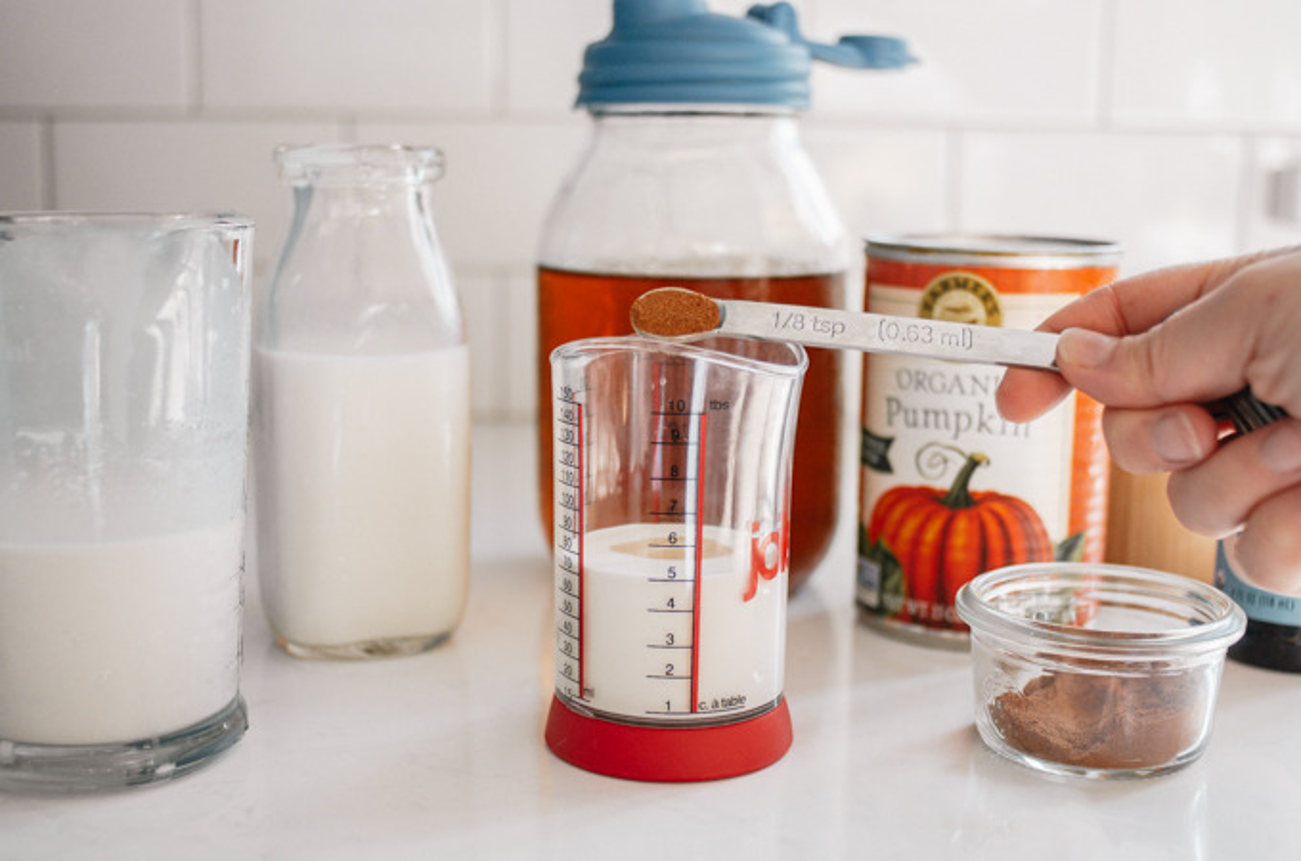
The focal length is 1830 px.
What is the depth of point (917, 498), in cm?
51.0
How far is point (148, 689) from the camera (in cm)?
41.9
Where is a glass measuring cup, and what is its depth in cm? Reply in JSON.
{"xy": [670, 555], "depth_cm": 42.3}
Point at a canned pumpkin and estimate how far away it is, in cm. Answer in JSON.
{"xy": [961, 435], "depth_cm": 50.1}
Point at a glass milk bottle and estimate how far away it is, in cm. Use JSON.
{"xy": [360, 414], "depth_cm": 48.7}
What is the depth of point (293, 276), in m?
0.49
